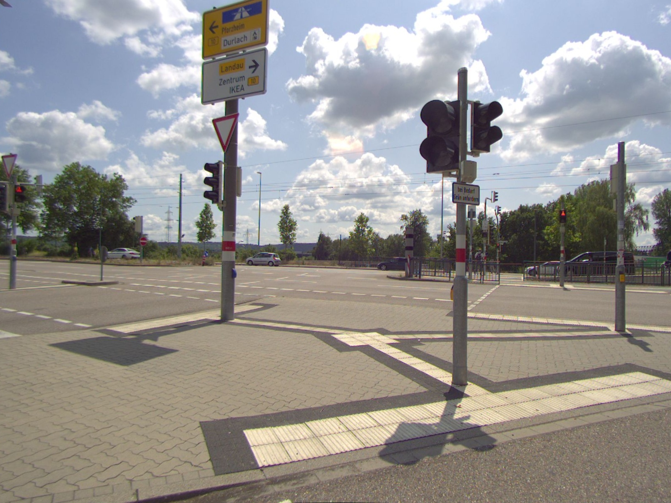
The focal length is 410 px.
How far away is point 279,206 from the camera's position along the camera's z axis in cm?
5790

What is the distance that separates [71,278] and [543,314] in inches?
688

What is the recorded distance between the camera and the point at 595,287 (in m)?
16.1

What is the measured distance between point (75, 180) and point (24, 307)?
65.7 m

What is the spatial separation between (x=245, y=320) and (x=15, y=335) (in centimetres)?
364

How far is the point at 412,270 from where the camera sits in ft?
66.0

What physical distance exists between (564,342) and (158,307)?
847 cm

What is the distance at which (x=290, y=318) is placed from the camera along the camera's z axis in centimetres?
880

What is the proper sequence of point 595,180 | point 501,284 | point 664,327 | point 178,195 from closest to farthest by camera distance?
point 664,327
point 501,284
point 178,195
point 595,180

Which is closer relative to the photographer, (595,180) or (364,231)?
(364,231)

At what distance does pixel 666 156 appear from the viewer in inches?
285

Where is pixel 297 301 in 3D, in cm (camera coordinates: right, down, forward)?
(-100, 126, 1078)

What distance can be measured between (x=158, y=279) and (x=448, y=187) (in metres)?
14.9

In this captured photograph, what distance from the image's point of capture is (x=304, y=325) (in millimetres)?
7939

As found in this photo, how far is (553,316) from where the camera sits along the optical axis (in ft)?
30.5

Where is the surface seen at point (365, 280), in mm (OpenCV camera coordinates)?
(1297, 1212, 17831)

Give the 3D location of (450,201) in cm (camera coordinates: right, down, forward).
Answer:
(132, -55, 472)

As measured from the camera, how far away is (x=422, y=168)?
15.7ft

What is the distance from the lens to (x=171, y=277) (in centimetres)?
1823

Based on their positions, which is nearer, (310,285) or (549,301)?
(549,301)

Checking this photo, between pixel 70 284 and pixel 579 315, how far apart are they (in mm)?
15261

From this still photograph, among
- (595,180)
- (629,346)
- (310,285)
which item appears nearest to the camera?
(629,346)

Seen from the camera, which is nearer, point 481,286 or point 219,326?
point 219,326
